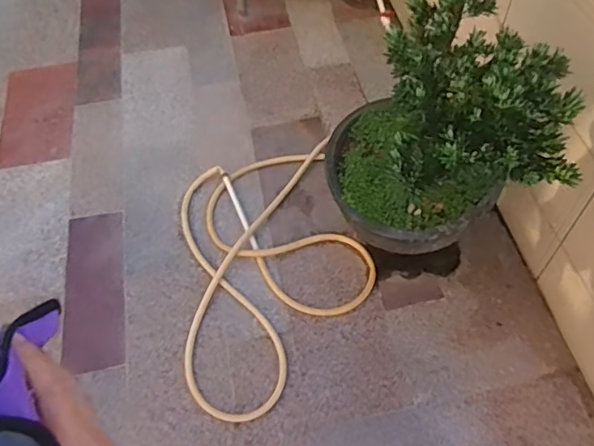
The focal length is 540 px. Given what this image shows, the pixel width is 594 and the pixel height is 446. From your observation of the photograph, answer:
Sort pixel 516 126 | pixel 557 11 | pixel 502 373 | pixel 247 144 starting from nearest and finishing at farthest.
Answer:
pixel 516 126 → pixel 557 11 → pixel 502 373 → pixel 247 144

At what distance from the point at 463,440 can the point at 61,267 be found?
136.3 centimetres

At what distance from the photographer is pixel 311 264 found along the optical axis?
178.5 centimetres

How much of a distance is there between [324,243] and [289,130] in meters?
0.578

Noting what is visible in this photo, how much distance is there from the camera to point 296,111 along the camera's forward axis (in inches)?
87.85

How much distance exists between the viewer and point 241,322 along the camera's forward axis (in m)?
1.668

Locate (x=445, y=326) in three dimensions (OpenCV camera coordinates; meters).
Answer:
(0.454, 0.316, 1.651)

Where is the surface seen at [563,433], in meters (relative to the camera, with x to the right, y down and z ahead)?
(0.729, 0.575, 1.476)

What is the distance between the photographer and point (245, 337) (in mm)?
1640

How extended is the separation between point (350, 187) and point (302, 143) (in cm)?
63.0

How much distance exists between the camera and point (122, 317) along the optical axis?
1685 mm

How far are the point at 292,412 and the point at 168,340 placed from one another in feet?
1.425

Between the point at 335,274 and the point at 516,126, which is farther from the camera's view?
the point at 335,274

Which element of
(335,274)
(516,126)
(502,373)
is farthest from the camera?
(335,274)

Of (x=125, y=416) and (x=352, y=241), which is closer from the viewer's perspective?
(x=125, y=416)

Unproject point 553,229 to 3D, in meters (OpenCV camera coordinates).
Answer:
(0.740, 0.020, 1.555)

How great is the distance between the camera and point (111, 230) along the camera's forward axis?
1.856 meters

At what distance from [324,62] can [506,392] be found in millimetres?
1537

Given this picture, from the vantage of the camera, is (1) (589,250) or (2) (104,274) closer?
(1) (589,250)

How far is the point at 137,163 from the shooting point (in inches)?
81.02

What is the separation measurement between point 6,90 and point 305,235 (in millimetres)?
1451

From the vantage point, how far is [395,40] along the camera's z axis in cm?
124.9

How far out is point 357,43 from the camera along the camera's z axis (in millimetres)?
2404
